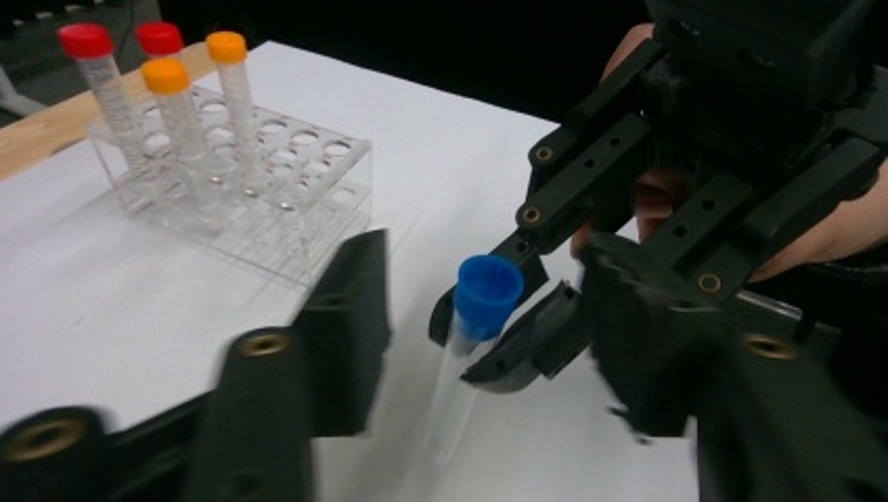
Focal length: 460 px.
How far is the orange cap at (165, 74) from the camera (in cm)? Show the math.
Real size ≈ 1.9 cm
Endpoints: (165, 59), (165, 93)
Apparent size = 93 − 59 = 34 px
Depth = focal length × real size / apparent size = 460 × 1.9 / 34 = 25.7 cm
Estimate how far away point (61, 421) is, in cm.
5.7
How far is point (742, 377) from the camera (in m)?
0.06
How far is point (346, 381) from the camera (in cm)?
8.1
